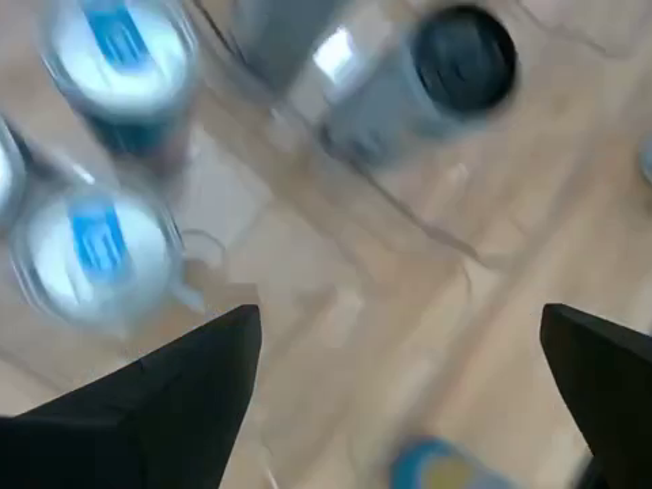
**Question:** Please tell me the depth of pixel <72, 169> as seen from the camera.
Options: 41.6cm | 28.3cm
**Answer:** 28.3cm

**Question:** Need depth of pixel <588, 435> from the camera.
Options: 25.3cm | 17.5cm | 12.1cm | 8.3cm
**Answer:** 8.3cm

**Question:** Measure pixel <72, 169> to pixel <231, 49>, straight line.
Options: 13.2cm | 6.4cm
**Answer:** 13.2cm

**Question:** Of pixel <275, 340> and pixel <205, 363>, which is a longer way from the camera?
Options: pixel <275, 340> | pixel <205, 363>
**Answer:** pixel <275, 340>

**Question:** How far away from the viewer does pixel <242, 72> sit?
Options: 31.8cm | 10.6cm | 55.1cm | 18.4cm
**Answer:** 31.8cm

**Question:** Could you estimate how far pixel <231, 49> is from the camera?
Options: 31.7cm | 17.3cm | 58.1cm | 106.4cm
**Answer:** 31.7cm

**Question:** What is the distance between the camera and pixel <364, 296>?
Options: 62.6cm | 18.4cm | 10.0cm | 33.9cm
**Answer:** 33.9cm

